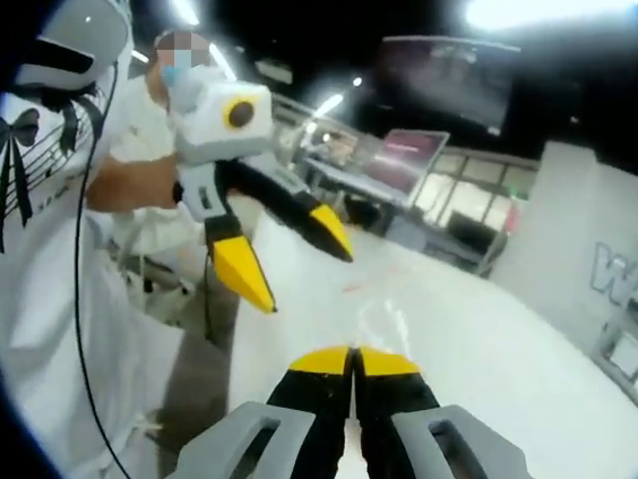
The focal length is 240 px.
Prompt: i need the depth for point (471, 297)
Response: 53.7 cm or so.

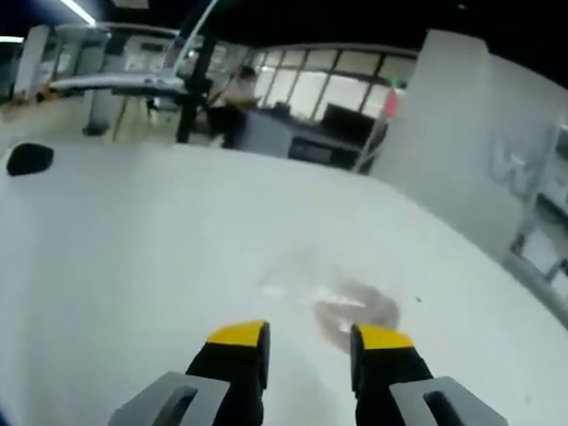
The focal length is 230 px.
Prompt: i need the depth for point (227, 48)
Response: 379.6 cm or so.

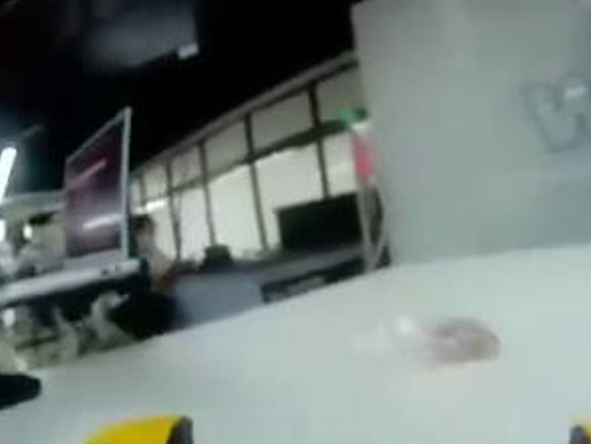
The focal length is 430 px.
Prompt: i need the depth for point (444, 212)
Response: 274.7 cm or so.

